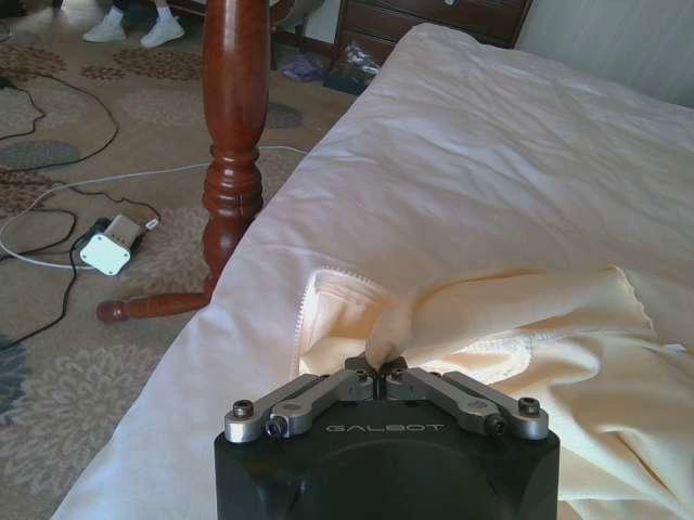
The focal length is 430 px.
Input: Give a pixel on the small white box, and its distance along the optical axis in millimetres.
Output: <107, 250>, 1089 millimetres
Input: Report the depth value at the surface at <667, 138>. Give it in millimetres.
Output: 992 millimetres
Input: If I drew a straight line from the surface at <332, 302> to the surface at <140, 65>, how long would it be in millimetres?
Output: 2631 millimetres
